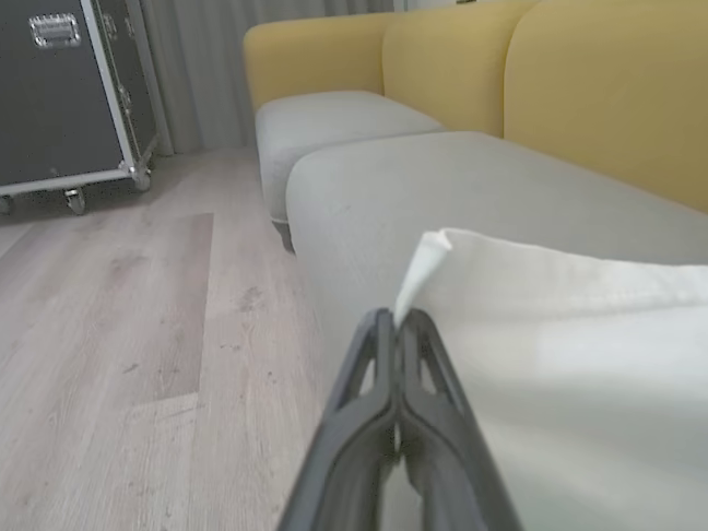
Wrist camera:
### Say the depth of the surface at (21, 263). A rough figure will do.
Somewhere near 72 inches.

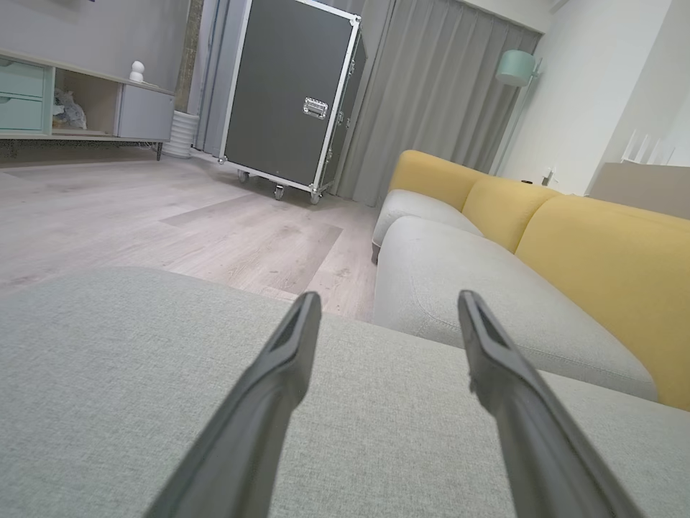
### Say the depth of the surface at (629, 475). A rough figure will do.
Somewhere near 11 inches.

